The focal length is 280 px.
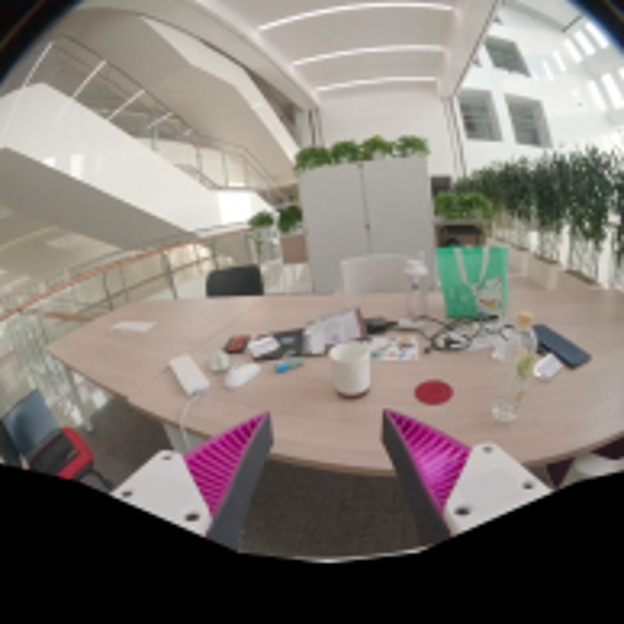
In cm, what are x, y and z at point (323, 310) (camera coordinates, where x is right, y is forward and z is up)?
(4.8, 120.5, 0.7)

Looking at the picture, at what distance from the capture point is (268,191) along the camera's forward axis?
673.7 centimetres

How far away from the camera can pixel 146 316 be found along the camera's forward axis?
152.6 cm

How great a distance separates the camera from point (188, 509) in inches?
2.57

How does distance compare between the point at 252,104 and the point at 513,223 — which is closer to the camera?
the point at 513,223

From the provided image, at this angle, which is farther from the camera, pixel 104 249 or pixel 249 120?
pixel 249 120

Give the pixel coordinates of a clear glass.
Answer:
(509, 361)

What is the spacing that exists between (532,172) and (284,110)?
759.5cm

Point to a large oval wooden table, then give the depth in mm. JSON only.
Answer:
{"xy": [146, 342], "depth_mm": 1121}

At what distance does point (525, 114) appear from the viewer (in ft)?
13.146

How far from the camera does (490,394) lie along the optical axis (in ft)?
1.699

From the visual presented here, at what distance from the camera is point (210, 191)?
4.681m

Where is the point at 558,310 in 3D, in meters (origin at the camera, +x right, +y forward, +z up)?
(0.983, 0.800, 0.001)

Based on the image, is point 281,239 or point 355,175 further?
point 281,239

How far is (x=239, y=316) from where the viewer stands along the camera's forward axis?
4.183 ft

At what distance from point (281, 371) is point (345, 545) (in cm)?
82.5

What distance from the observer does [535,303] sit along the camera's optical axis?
905 millimetres

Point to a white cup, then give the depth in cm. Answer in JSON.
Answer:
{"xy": [352, 368], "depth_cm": 57.9}

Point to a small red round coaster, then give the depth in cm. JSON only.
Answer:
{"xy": [435, 397], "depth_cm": 56.1}

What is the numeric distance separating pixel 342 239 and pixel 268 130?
4680mm

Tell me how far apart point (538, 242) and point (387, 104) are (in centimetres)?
635.1
